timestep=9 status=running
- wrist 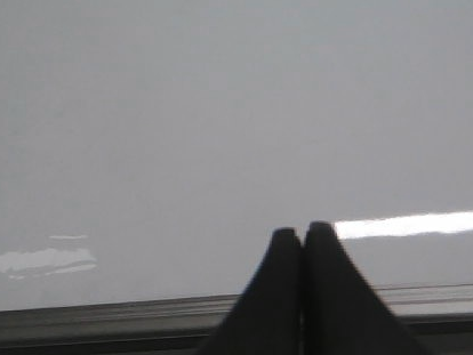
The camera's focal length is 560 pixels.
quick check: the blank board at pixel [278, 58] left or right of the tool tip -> Left.
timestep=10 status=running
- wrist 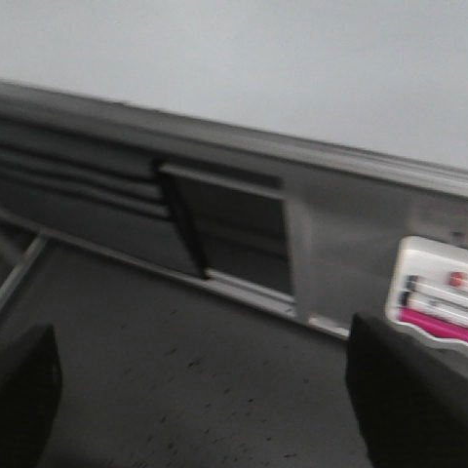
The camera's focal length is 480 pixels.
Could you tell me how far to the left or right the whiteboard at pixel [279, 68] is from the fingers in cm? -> Right by 5.3 cm.
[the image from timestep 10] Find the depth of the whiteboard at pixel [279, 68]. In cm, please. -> ~32.3 cm.
